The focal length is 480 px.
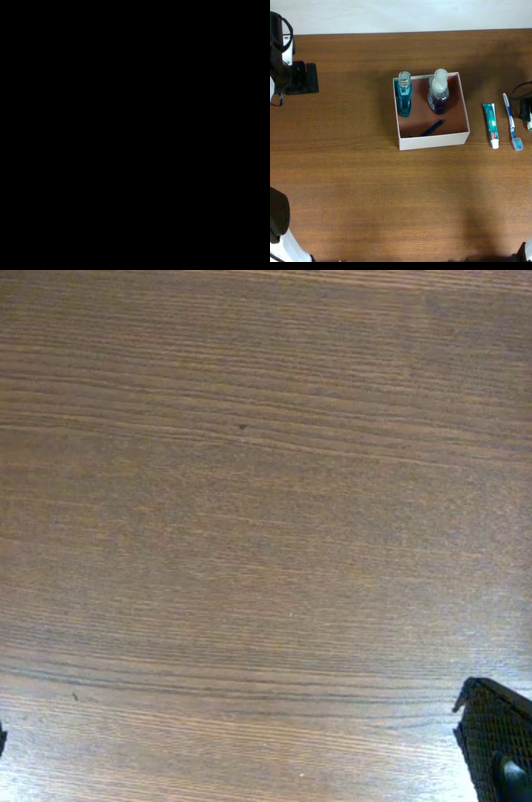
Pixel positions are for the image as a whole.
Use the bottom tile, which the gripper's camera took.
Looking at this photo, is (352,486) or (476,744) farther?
(352,486)

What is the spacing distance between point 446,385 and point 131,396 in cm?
19.6

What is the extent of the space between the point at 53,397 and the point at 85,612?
13.9cm

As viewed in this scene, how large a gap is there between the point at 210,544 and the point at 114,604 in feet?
0.244

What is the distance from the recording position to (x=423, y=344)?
0.978 ft

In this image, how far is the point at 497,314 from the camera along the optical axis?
0.297 m

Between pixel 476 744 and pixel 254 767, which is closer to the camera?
pixel 476 744

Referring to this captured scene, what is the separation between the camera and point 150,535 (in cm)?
30.3

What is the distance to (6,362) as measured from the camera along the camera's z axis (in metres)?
0.296

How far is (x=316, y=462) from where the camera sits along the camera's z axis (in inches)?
11.87

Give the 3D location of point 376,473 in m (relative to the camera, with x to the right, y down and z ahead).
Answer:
(0.068, -0.039, 0.302)

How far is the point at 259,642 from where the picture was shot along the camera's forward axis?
0.308m

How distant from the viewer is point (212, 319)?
0.296 metres

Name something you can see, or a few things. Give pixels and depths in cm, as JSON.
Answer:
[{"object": "table", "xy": [529, 566], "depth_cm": 30.7}]

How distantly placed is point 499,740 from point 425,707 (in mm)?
247

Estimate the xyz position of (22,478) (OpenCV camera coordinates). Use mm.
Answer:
(-157, -37, 300)

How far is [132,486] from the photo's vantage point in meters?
0.301
